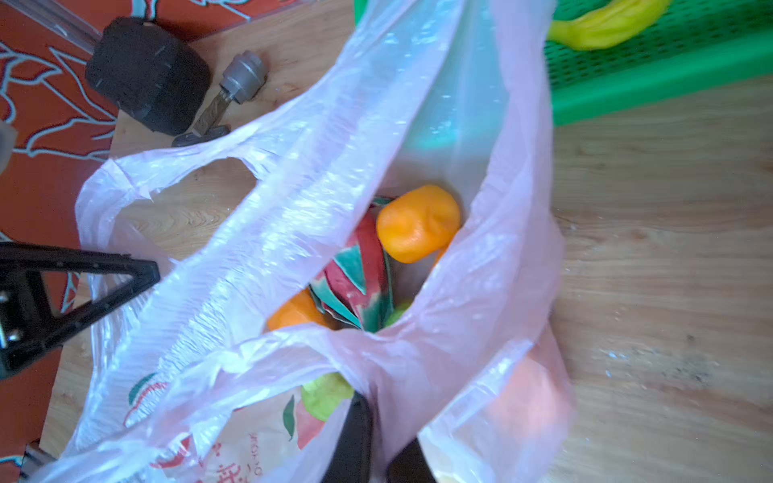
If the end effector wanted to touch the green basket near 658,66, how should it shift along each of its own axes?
6.6 in to the right; 3.9 in up; 4.7 in forward

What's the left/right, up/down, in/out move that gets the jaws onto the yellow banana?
8.0 in to the right; 5.2 in up; 8.6 in forward

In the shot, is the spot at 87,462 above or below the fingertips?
below

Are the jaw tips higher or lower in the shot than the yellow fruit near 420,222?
lower

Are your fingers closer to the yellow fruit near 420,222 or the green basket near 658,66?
the yellow fruit

